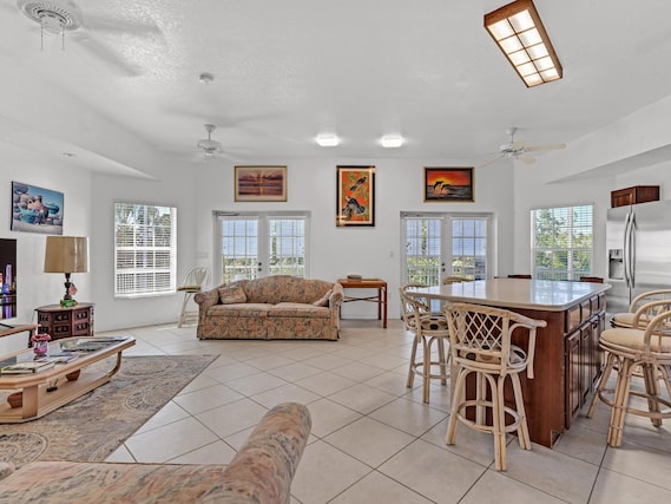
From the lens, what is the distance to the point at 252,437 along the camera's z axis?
1084 mm

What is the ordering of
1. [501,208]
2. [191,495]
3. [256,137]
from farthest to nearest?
[501,208] → [256,137] → [191,495]

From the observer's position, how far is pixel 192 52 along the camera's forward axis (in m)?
2.99

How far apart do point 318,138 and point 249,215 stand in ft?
7.28

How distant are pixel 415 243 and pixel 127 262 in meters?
5.02

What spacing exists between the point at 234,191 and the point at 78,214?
2372 mm

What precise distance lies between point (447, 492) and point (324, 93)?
3.61 m

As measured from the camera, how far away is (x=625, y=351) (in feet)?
7.22

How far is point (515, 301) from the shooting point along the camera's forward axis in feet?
7.04

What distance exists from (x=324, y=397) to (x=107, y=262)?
4564 mm

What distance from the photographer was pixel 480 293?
2597 millimetres

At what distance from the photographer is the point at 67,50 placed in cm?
299

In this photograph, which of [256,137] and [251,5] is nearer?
[251,5]

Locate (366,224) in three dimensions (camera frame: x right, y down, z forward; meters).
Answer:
(0.57, -0.50, 6.38)

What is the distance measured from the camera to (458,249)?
6500 millimetres

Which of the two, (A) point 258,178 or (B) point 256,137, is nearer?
(B) point 256,137

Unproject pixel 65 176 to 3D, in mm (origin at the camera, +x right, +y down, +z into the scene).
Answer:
(-3782, -1059, 4954)

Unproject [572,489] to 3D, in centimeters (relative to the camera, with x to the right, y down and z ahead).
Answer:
(123, 123, 178)

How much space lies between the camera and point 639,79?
130 inches

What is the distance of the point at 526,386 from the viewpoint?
2242 millimetres

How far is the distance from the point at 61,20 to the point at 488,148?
5414mm

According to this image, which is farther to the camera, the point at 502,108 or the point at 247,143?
the point at 247,143

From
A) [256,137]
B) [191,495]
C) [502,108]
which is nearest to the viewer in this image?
[191,495]
